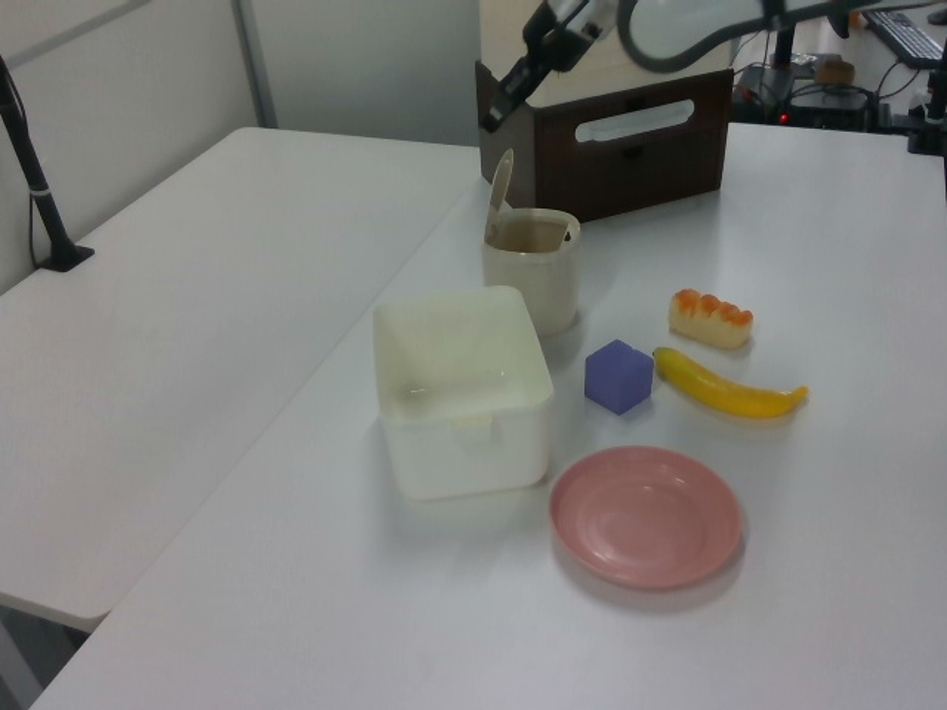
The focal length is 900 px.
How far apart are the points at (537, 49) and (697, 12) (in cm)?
22.5
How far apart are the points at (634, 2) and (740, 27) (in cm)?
10.4
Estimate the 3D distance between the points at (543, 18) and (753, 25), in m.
0.26
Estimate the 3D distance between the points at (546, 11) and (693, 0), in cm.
21.6
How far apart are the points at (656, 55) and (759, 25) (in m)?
0.10
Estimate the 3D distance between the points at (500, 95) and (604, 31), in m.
0.14
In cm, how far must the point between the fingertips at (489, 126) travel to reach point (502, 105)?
6.0
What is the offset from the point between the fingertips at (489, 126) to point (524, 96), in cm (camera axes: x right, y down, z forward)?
4.2, -2.0, -6.1
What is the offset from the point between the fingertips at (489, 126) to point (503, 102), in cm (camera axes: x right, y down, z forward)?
1.6, -0.8, -7.8
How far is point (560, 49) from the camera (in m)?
1.02
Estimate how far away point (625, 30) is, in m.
0.89
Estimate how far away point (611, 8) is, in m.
0.97
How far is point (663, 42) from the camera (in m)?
0.87
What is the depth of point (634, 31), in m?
0.88
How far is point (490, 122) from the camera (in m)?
1.13
